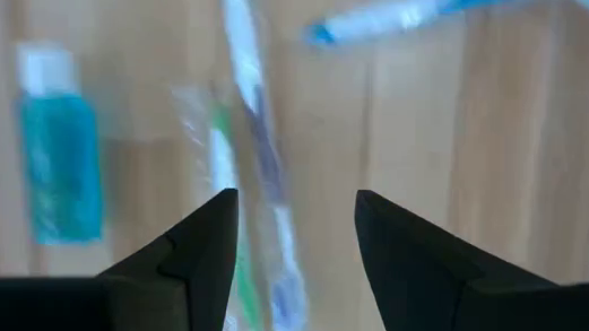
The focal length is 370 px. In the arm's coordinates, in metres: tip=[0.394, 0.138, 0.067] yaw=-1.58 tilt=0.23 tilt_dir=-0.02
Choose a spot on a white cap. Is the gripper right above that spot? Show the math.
White cap: pixel (48, 71)
Spot straight below the gripper: (283, 159)
Error right in the picture ≈ -0.102 m
Error up in the picture ≈ 0.042 m
Picture right, in the arm's axes = (cos(yaw), sin(yaw)) = (cos(-1.58), sin(-1.58)) = (-0.009, -1.000)
Picture up, in the arm's axes = (-sin(yaw), cos(yaw)) = (1.000, -0.009)
Move = error right · picture right + error up · picture up = -0.102 · (-0.009, -1.000) + 0.042 · (1.000, -0.009) = (0.043, 0.102) m
Target = tip + move = (0.394, 0.138) + (0.043, 0.102) = (0.437, 0.240) m
Length of the move = √(0.043² + 0.102²) = 0.111 m
Lined up (within 0.02 m)? 0.111 ≥ 0.02, so no
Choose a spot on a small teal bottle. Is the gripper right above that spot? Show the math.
Small teal bottle: pixel (65, 197)
Spot straight below the gripper: (283, 159)
Error right in the picture ≈ -0.101 m
Error up in the picture ≈ -0.014 m
Picture right, in the arm's axes = (cos(yaw), sin(yaw)) = (cos(-1.58), sin(-1.58)) = (-0.009, -1.000)
Picture up, in the arm's axes = (-sin(yaw), cos(yaw)) = (1.000, -0.009)
Move = error right · picture right + error up · picture up = -0.101 · (-0.009, -1.000) + (-0.014) · (1.000, -0.009) = (-0.013, 0.101) m
Target = tip + move = (0.394, 0.138) + (-0.013, 0.101) = (0.381, 0.239) m
Length of the move = √((-0.013)² + 0.101²) = 0.102 m
Lined up (within 0.02 m)? 0.102 ≥ 0.02, so no
